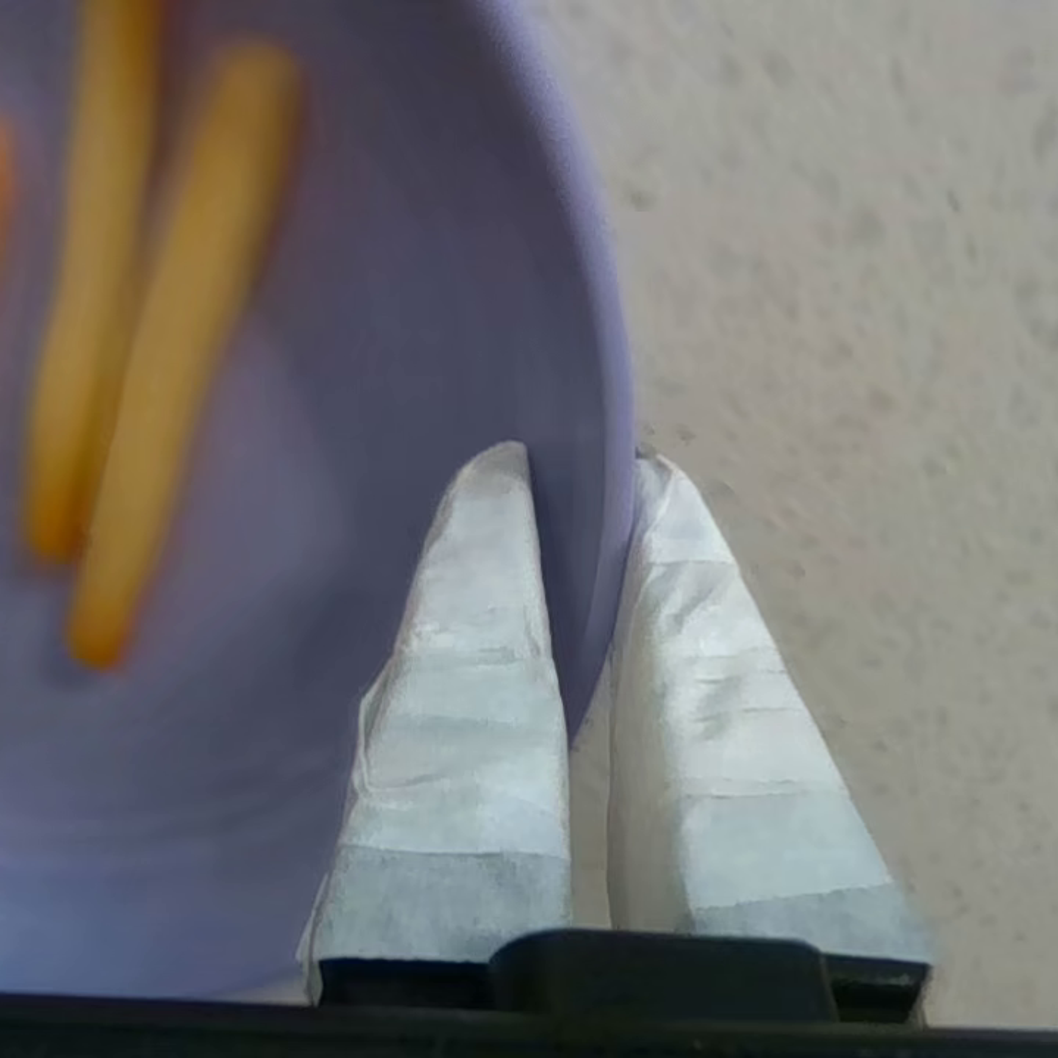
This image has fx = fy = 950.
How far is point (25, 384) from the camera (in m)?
0.139
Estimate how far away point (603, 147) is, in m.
0.113
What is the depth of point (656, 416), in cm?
13.2
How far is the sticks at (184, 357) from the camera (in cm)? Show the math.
Real size ≈ 1.3 cm
Opposite edges: (131, 342), (219, 367)
Size in the image = √((219 - 131)² + (367 - 342)²) = 91 px
Depth = focal length × real size / size in the image = 950 × 1.3 / 91 = 13.6 cm
